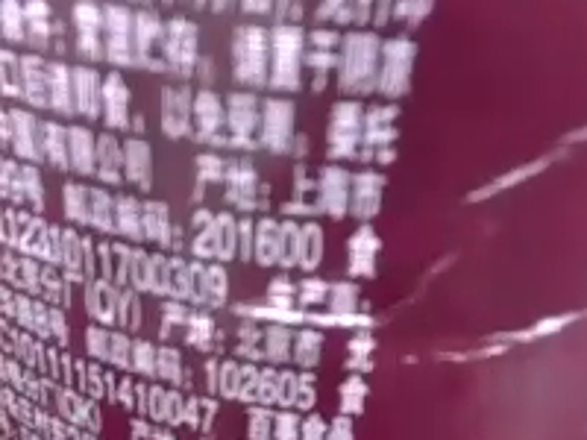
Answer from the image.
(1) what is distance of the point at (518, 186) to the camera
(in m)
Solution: Measured from the camera, the point at (518, 186) is 0.047 m away.
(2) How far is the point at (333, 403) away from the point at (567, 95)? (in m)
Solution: A string stretched from the point at (333, 403) to the point at (567, 95) would measure 0.020 m.
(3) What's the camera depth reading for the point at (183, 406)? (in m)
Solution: From the viewpoint of this photo, the point at (183, 406) is 0.054 m away.
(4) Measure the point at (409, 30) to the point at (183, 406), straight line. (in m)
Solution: The distance separating the point at (409, 30) and the point at (183, 406) is roughly 0.024 m.
